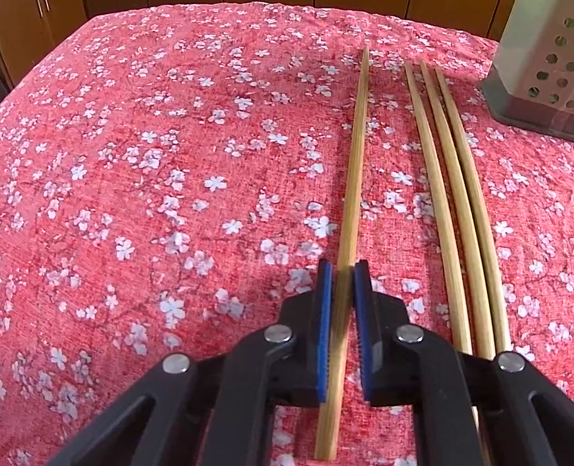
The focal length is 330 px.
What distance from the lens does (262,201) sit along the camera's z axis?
15.5 centimetres

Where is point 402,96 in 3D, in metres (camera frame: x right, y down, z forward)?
(0.076, -0.092, 0.198)

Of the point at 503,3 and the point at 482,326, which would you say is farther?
the point at 503,3

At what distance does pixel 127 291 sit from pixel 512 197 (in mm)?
201

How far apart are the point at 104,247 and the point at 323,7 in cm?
132.5

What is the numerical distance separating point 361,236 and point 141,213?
0.11 m

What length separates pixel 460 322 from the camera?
11.6cm

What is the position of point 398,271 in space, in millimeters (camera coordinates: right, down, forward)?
(47, 17, 134)

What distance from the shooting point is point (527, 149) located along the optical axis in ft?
0.57

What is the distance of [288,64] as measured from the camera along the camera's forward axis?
220 mm

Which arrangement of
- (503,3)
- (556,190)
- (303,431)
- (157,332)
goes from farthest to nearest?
1. (503,3)
2. (556,190)
3. (157,332)
4. (303,431)

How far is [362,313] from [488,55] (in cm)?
29.6

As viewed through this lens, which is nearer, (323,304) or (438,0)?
(323,304)

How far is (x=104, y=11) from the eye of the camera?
1151 mm

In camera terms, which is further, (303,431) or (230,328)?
(230,328)

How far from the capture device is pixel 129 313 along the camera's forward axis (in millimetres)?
126

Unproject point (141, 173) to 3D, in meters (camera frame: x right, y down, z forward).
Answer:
(-0.081, -0.030, 0.166)

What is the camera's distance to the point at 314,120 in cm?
18.6

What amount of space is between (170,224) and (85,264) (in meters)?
0.05

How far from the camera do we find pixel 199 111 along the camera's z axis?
193 mm

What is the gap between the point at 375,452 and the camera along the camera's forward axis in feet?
0.32

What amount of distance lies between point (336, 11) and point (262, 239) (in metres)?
0.27

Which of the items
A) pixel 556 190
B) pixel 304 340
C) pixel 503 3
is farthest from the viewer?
pixel 503 3
